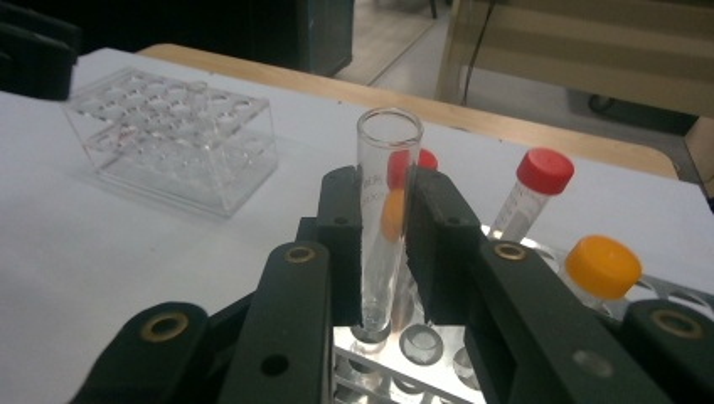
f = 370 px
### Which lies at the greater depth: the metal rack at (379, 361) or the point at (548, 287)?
Of the metal rack at (379, 361) and the point at (548, 287), the one with the larger depth is the metal rack at (379, 361).

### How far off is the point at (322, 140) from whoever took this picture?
In this image, the depth of the point at (322, 140) is roughly 403 millimeters.

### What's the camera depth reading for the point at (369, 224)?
Measured from the camera, the point at (369, 224) is 90 millimeters away.

